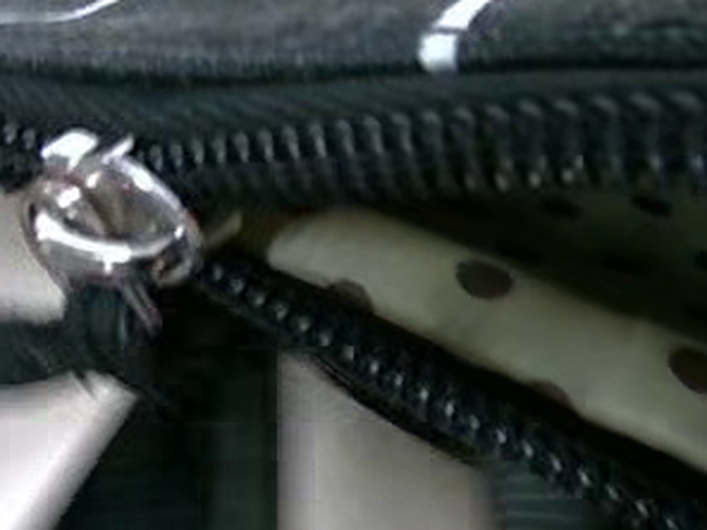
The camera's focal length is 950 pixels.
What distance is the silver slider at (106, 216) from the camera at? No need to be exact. 0.07 m
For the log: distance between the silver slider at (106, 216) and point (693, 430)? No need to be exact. 0.04 m
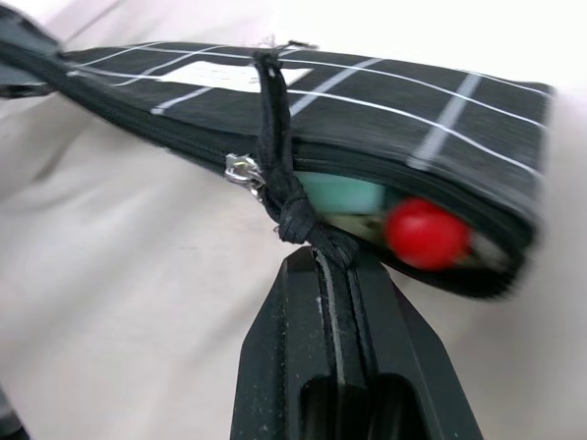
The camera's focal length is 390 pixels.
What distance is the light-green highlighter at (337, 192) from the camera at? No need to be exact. 0.09 m
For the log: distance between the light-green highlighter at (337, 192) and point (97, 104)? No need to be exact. 0.09 m
